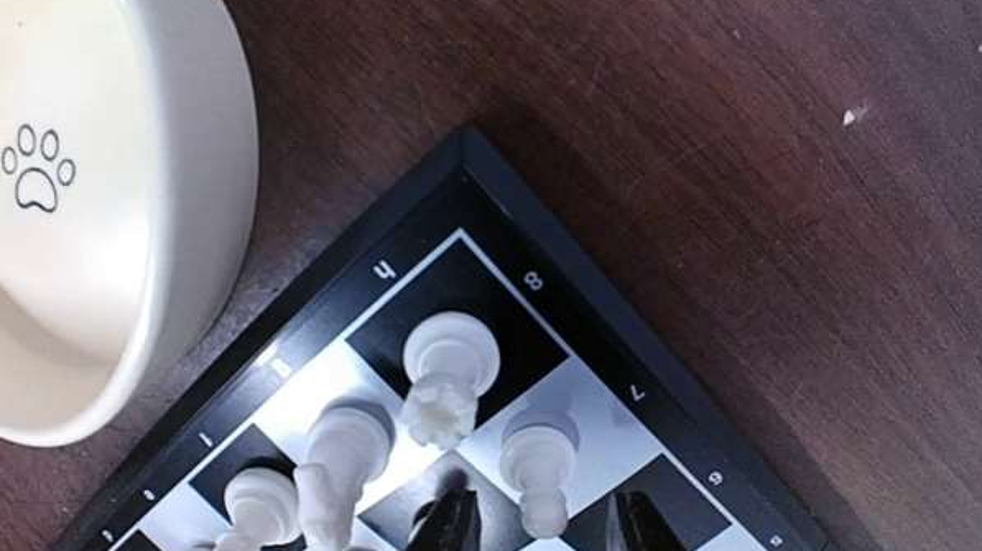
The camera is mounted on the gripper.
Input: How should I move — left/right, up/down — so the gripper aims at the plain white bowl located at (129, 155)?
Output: left by 9 centimeters / up by 6 centimeters
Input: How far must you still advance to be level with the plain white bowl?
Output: ~4 centimeters
